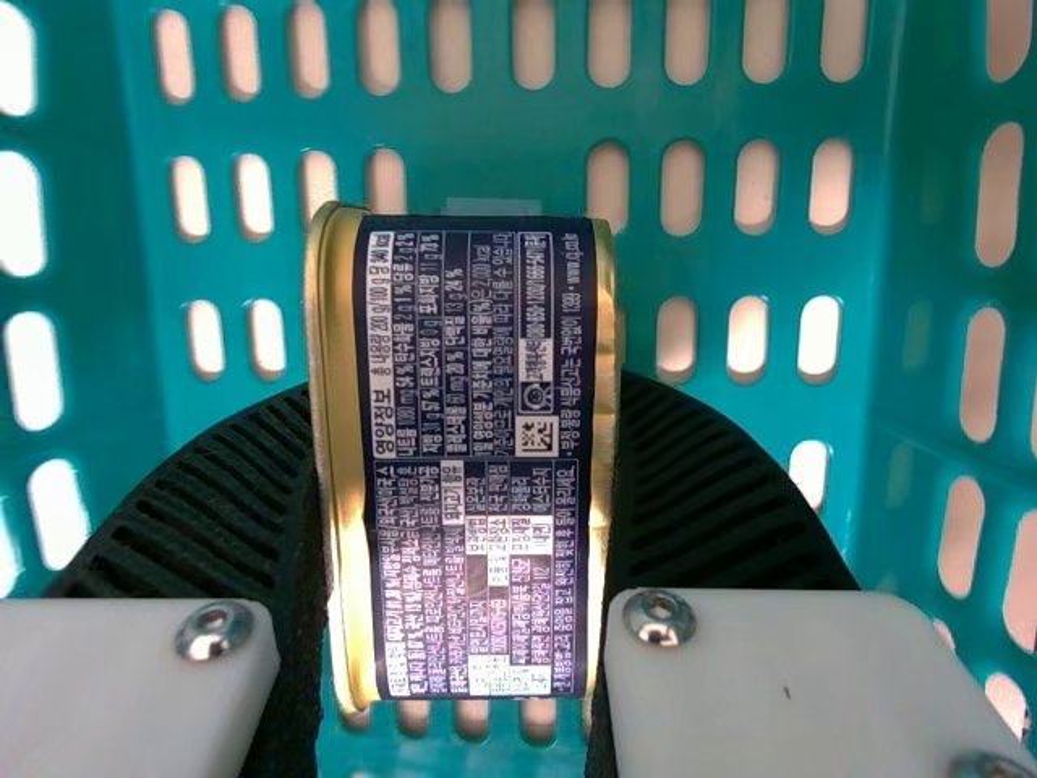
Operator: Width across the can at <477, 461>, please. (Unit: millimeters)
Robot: 48 mm
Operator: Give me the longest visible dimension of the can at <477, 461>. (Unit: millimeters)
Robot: I make the can at <477, 461> about 86 mm.
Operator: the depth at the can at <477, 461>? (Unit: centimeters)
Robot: Depth: 10.4 cm.
